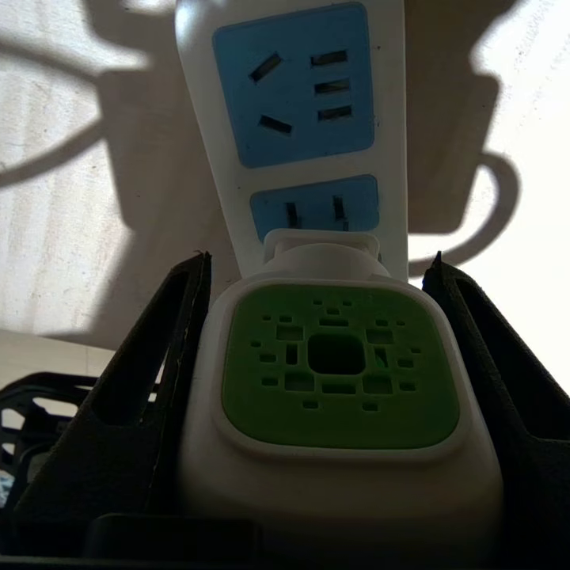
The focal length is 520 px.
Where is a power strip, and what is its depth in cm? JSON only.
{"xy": [292, 62], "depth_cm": 11.8}
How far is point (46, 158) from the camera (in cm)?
16.0
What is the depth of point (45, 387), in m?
0.398
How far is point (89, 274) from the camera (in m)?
0.192
